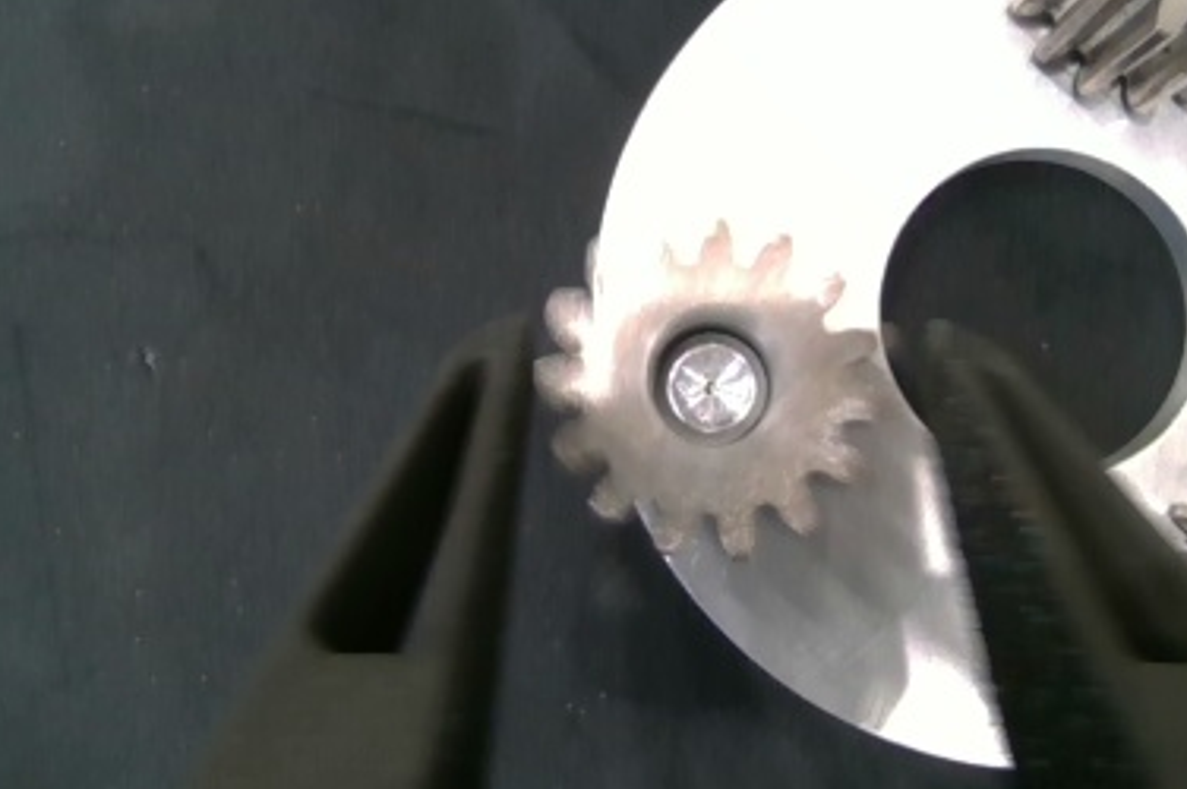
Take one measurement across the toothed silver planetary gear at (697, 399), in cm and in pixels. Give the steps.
Actual size: about 4.0 cm
Opposite edges: (556, 440), (875, 349)
Apparent size = sqrt((875 - 556)^2 + (440 - 349)^2) = 332 px
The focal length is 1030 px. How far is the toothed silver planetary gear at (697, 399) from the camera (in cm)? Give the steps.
Depth = focal length * actual size / apparent size = 1030 * 4.0 / 332 = 12.4 cm
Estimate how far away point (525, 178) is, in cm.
16.6
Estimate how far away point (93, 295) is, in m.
0.17
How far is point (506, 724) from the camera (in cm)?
16.3
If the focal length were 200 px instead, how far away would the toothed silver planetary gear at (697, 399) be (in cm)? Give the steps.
Depth = focal length * actual size / apparent size = 200 * 4.0 / 332 = 2.4 cm
